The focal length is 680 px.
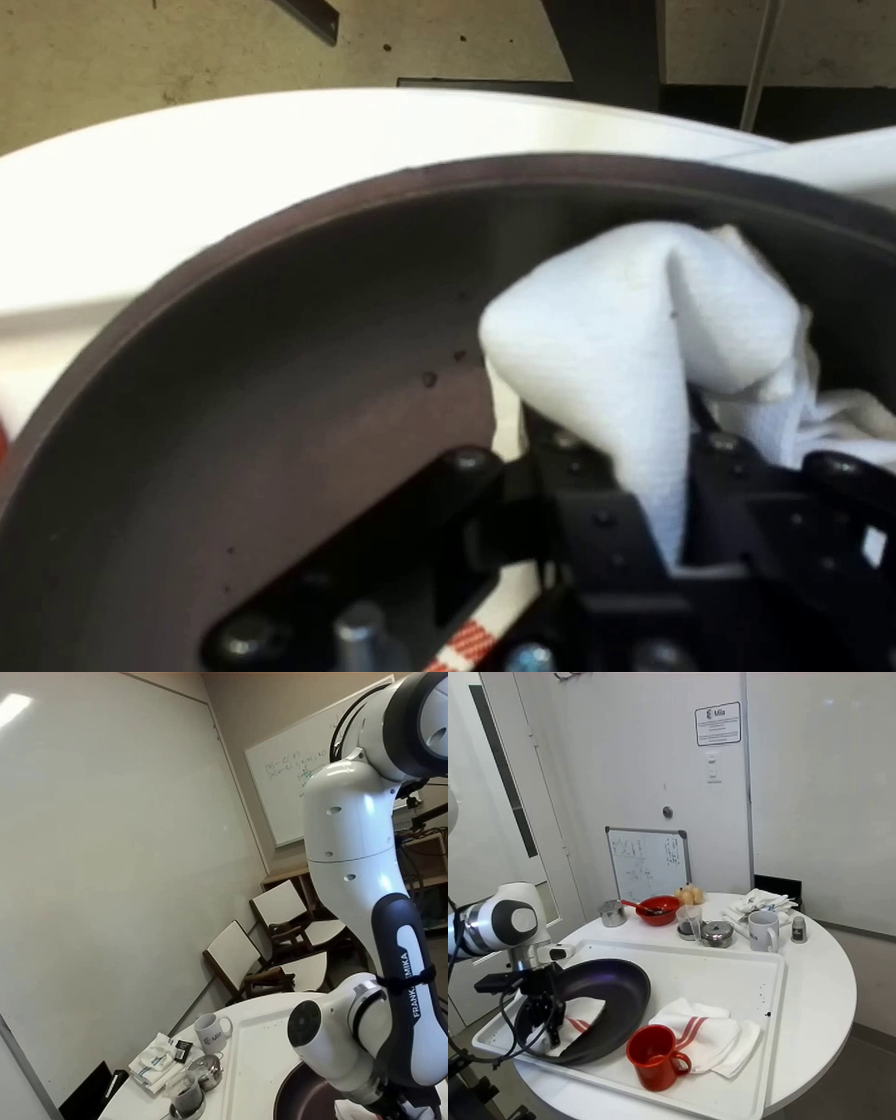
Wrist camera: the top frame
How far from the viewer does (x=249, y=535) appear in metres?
0.21

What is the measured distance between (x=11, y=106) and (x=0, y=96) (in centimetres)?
2.9

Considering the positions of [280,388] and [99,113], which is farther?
[99,113]

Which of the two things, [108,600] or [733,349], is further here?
[108,600]

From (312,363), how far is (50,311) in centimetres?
11.6

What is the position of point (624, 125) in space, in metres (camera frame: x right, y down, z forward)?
(0.048, -0.058, 0.186)

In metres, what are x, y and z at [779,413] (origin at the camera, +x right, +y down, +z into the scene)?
(0.069, 0.016, 0.140)

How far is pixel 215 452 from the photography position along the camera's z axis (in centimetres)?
19.6

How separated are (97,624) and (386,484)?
0.09 meters

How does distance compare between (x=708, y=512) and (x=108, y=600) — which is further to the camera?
(x=108, y=600)

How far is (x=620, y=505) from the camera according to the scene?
3.89 inches

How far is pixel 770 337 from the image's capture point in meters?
0.13

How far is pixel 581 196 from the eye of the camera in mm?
137

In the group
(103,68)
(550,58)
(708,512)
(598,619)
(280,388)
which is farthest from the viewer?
(103,68)

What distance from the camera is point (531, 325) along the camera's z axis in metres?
0.13

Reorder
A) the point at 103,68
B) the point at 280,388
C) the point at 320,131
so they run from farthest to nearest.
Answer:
the point at 103,68 > the point at 320,131 > the point at 280,388

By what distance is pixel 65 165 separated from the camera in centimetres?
25.3

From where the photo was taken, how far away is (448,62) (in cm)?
96.5

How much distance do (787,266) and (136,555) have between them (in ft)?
0.61

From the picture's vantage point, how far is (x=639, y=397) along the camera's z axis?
121 mm

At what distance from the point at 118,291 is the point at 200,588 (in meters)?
0.10

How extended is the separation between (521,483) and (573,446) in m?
0.01

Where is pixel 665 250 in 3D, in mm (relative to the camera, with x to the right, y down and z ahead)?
(40, -16, 125)
